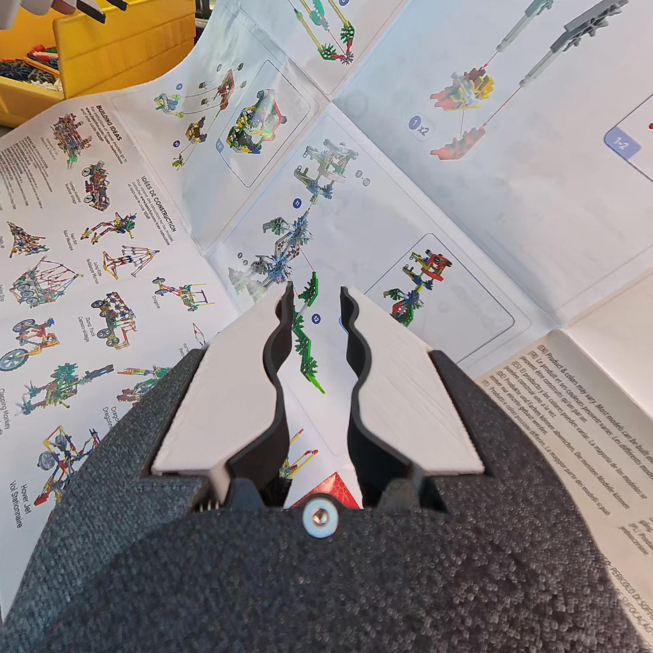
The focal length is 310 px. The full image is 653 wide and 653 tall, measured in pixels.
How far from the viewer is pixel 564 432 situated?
0.153m

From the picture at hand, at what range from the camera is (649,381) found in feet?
0.446

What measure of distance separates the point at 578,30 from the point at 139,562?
0.745ft

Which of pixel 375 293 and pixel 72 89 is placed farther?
pixel 72 89

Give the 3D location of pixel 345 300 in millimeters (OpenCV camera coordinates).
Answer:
(7, -11, 127)

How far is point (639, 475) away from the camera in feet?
0.471

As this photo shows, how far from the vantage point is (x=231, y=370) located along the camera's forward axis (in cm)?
8.7

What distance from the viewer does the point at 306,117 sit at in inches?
7.99

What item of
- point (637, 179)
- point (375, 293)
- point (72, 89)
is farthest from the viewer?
point (72, 89)

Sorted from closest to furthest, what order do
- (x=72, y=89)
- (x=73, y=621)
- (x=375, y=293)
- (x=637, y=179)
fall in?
(x=73, y=621) → (x=637, y=179) → (x=375, y=293) → (x=72, y=89)

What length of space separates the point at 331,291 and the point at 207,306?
0.094m

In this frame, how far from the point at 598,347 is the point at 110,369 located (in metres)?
0.255

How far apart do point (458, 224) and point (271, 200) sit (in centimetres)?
13.0

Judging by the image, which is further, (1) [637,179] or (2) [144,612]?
(1) [637,179]

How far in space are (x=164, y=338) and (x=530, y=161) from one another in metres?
0.227

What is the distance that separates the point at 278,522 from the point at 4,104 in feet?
1.389

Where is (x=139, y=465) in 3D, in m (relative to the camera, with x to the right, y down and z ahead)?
(-0.039, 0.028, 0.063)

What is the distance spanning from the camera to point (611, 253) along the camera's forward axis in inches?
5.16

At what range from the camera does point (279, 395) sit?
8.0 centimetres

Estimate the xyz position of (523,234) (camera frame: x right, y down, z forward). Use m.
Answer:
(0.091, -0.044, 0.146)

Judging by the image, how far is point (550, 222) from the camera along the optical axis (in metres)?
0.140

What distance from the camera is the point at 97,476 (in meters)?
0.061
